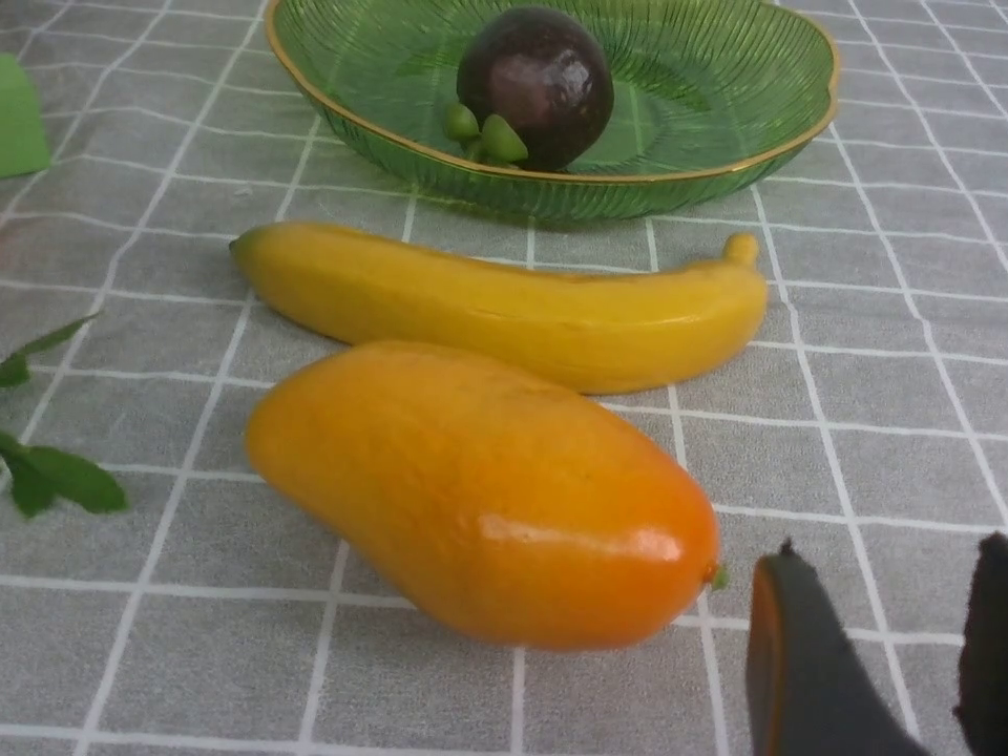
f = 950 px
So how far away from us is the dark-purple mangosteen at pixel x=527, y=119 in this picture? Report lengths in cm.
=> I'd estimate 36.3 cm.
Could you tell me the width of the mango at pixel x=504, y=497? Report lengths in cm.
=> 6.3 cm
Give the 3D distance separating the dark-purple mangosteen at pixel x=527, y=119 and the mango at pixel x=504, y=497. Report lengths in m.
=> 0.207 m or so.
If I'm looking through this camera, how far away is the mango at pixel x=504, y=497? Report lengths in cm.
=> Maybe 19.9 cm.
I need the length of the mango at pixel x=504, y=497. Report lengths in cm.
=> around 10.3 cm
